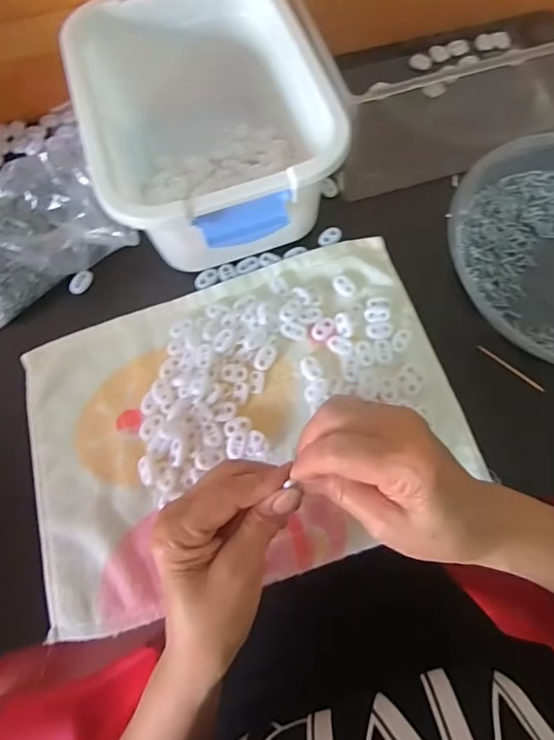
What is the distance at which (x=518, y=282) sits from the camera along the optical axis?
416mm

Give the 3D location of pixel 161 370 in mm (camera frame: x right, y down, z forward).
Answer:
(-97, -2, 405)

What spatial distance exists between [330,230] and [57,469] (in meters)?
0.310

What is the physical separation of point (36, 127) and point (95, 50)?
5.37 inches

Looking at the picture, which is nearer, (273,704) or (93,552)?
(93,552)

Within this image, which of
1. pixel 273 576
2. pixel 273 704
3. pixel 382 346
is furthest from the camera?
pixel 273 704

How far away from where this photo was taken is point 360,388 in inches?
15.26

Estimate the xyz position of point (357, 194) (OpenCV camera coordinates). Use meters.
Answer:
(0.080, -0.176, 0.453)

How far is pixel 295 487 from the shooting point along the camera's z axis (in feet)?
0.966

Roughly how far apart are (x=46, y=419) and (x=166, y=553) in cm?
18.7

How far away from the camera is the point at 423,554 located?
0.270m

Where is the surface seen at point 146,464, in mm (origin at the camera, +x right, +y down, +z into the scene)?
(-101, 70, 381)

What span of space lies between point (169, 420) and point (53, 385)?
109 mm

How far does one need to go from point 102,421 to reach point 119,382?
0.112 feet

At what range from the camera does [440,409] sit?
0.383 meters

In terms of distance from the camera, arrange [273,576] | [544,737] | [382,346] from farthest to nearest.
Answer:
1. [382,346]
2. [273,576]
3. [544,737]

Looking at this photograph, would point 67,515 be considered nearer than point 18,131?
Yes

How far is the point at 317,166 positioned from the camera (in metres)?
0.326

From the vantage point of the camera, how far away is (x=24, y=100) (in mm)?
605

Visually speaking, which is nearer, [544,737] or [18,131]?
[544,737]

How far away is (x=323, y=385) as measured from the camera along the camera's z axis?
38.9 cm

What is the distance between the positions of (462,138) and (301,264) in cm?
26.7

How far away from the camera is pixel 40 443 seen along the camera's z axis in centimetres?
39.8
